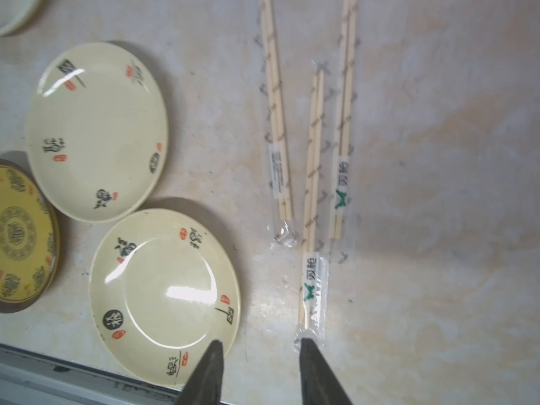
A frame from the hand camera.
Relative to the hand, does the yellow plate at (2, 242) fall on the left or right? Left
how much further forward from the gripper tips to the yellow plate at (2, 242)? ~146 millimeters
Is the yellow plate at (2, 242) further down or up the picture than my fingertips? Up
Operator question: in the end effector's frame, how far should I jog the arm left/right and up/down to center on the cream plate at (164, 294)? Left 94 millimeters / down 70 millimeters
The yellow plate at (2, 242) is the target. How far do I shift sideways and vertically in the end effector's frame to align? Left 289 millimeters / down 48 millimeters
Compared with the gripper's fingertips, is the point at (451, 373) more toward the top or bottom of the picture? Bottom
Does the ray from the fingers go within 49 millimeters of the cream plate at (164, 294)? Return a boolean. False
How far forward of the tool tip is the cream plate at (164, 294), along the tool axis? ~97 millimeters
